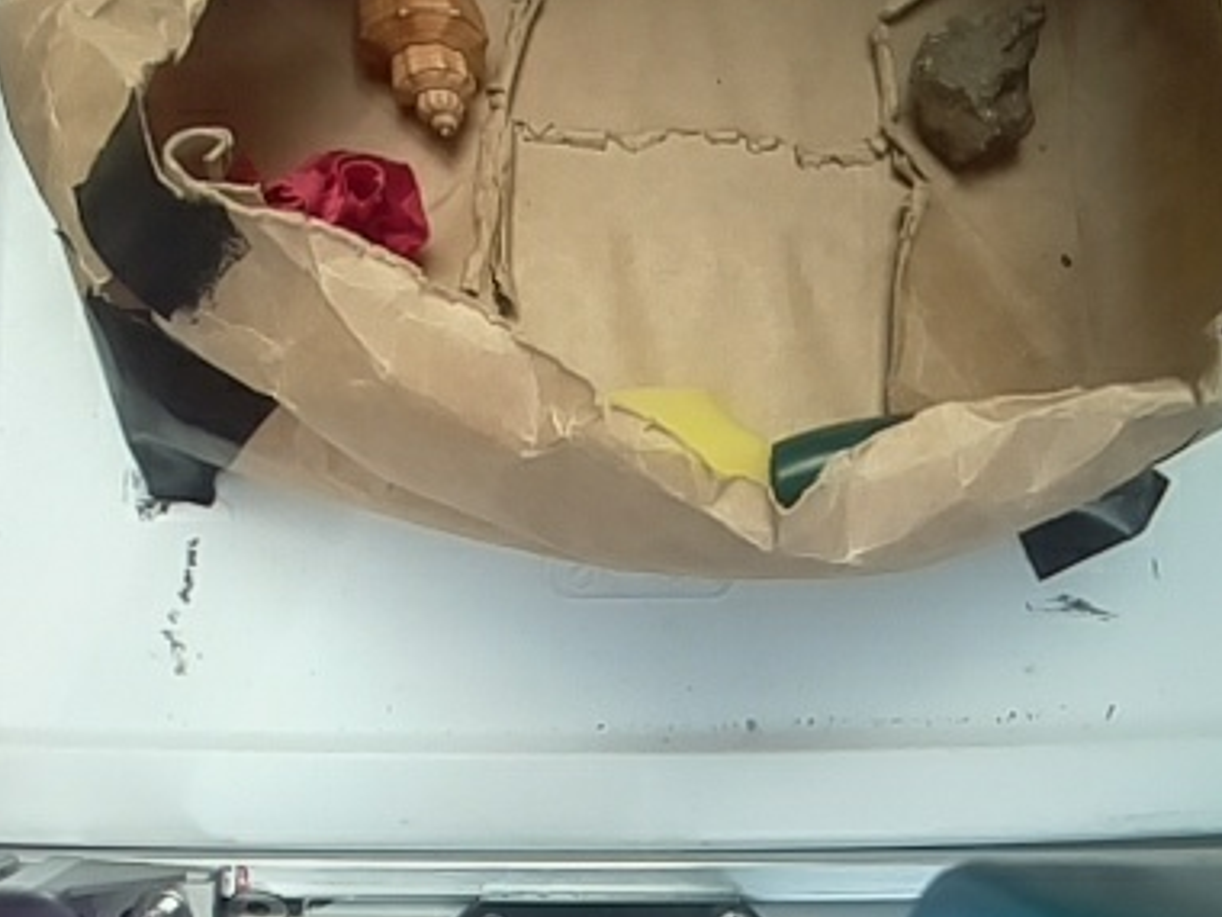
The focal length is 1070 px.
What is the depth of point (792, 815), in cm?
27.2
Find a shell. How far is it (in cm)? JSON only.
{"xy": [410, 17], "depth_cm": 25.7}
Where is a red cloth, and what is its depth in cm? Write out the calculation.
Pixel: (352, 194)
Endpoints: (292, 167), (424, 218)
Size in the image = sqrt((424 - 292)^2 + (218 - 167)^2) = 142 px
True size: about 3.3 cm
Distance = focal length * true size / size in the image = 1070 * 3.3 / 142 = 24.9 cm
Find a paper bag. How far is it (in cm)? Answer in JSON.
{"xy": [448, 397], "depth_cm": 15.9}
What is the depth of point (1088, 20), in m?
0.270
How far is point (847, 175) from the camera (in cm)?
27.8
